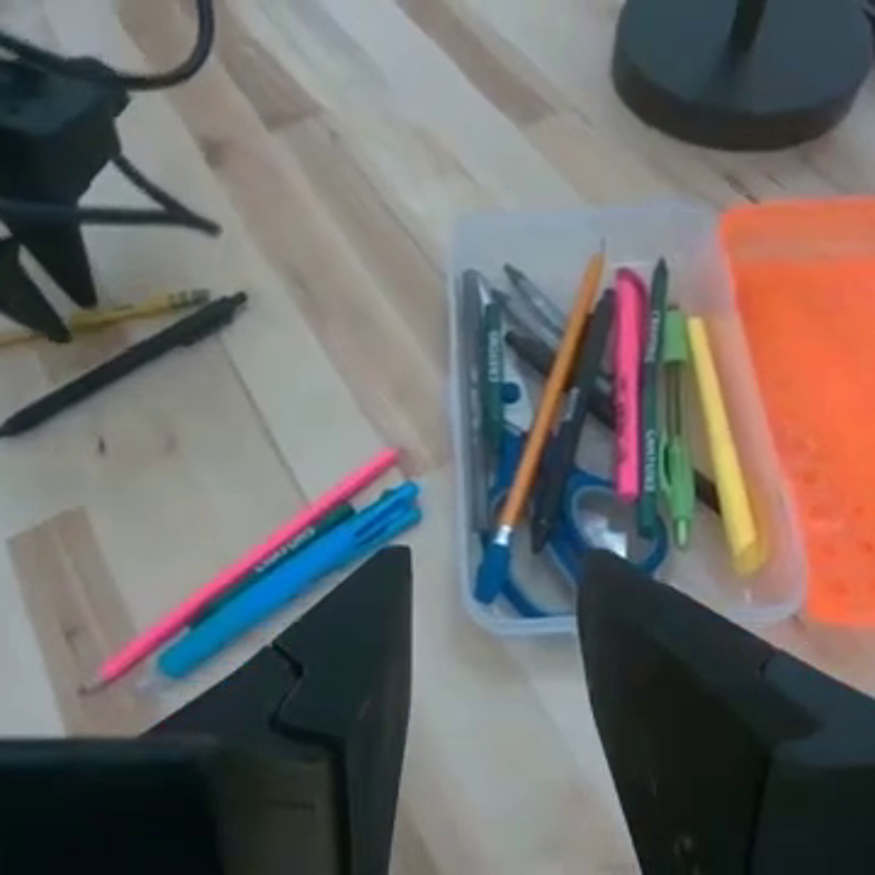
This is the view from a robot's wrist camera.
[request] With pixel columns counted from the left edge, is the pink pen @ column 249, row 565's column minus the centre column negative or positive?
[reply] Negative.
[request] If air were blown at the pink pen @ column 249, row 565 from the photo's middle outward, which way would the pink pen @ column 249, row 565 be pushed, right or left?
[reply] Left.
